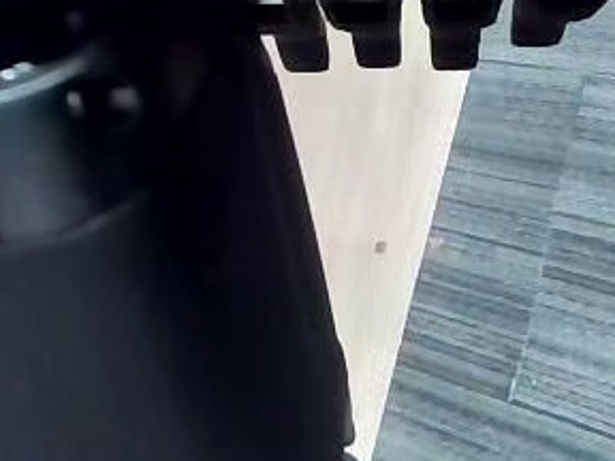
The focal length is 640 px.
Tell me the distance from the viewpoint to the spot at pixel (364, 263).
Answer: about 60.5 cm
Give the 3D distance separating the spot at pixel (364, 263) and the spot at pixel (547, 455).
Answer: about 23.2 cm
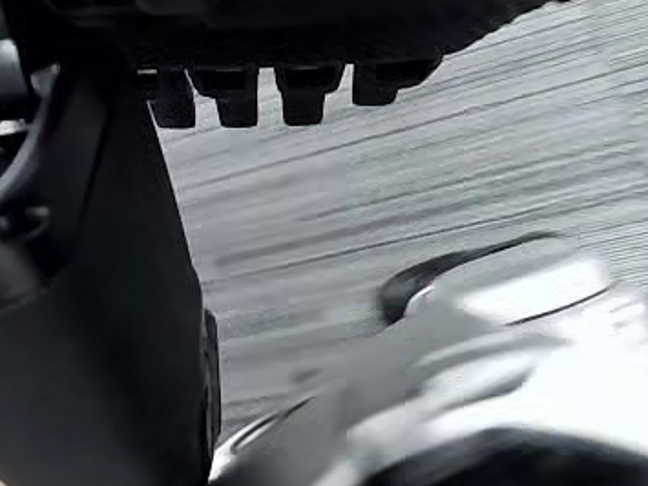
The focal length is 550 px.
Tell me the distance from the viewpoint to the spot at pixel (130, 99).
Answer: about 6.3 cm
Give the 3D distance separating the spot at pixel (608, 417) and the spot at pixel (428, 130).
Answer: about 50.4 cm
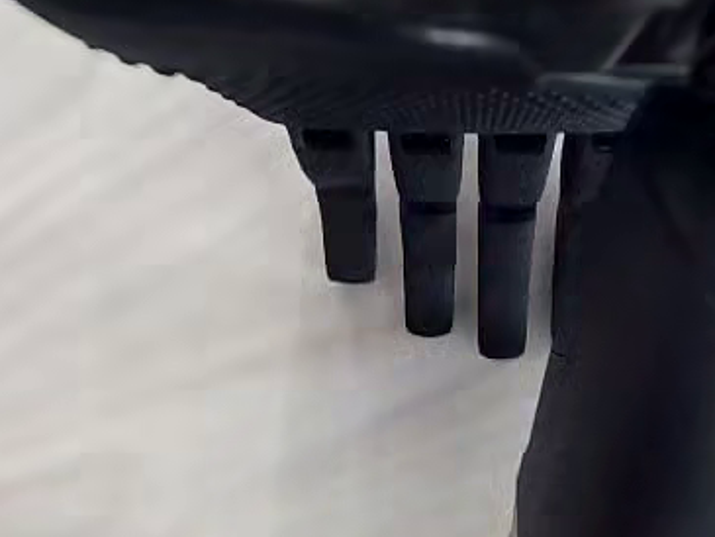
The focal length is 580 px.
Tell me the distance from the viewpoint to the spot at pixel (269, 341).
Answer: about 18.3 cm
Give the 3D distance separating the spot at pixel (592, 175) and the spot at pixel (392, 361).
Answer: about 8.9 cm
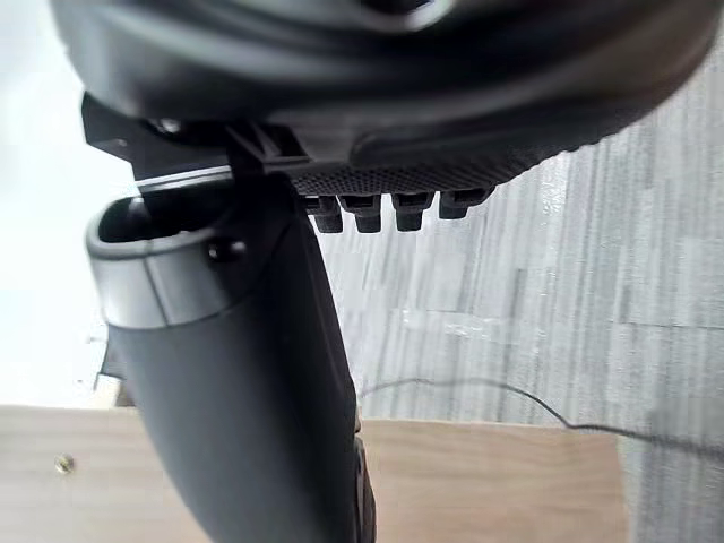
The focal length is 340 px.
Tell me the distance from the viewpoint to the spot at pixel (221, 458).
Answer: about 5.9 cm
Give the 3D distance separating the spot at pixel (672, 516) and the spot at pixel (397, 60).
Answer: about 73.0 cm
